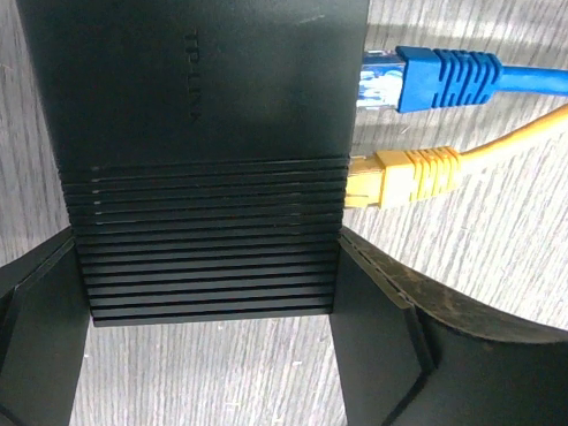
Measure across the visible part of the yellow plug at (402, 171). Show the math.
True size ≈ 1.4 cm
Opposite edges: (401, 151), (404, 202)
Size in pixels = √((404 − 401)² + (202 − 151)²) = 51 px
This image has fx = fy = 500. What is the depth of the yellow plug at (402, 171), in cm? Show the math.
Distance from the camera = focal length × true size / size in pixels = 500 × 1.4 / 51 = 13.7 cm
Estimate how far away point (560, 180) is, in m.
0.16
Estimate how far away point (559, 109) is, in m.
0.14
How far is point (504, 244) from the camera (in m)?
0.17
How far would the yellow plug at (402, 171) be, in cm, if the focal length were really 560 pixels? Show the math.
Distance from the camera = focal length × true size / size in pixels = 560 × 1.4 / 51 = 15.4 cm
